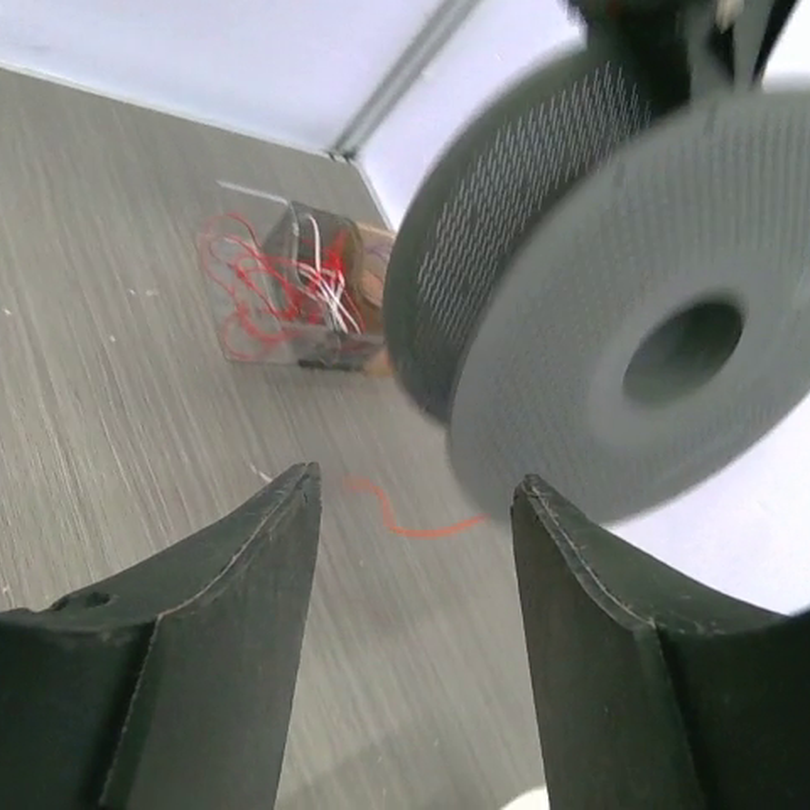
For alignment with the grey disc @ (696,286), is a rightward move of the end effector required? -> yep
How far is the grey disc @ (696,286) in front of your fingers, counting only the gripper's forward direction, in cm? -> 9.3 centimetres
